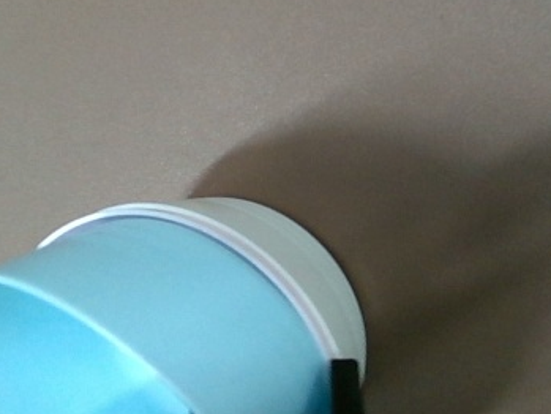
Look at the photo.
Now find how far the pale bowl wall at 318,272 is from the blue wall at 180,329. Tell me briefly.

Estimated: 5.2 cm.

What's the camera's distance to the blue wall at 180,329? Tell me briefly.

Depth: 13.5 cm.

What is the distance between the camera and the pale bowl wall at 318,272? Tell me briefly.

Roughly 17.5 cm.

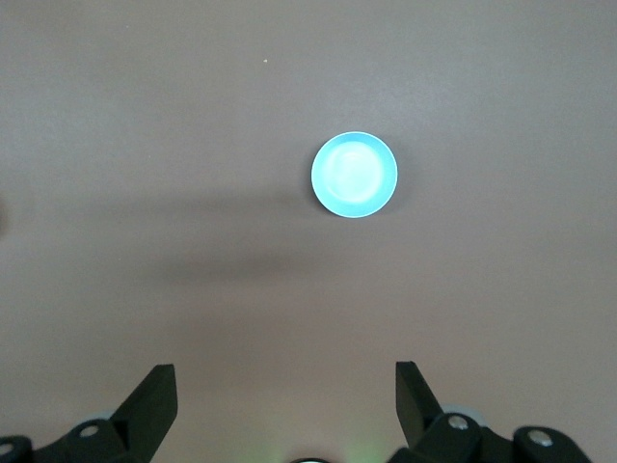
Now find how far the surface at 509,437 is from the blue bowl at 354,175. Tell me briefly.

Estimated: 51.6 cm.

What's the camera's distance to the blue bowl at 354,175? Tell me briefly.

Depth: 55.8 cm.

What is the distance between the camera and the surface at 92,435? Tell me briefly.

Roughly 10.1 cm.

